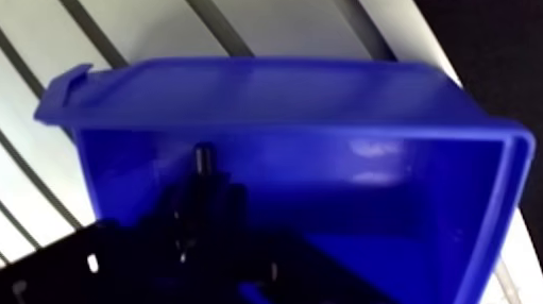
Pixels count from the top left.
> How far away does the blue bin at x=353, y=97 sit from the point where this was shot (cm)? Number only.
12.2
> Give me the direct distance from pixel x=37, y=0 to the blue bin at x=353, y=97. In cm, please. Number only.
16.2
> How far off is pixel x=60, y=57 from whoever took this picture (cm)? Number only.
18.3
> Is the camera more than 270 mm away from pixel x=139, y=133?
No
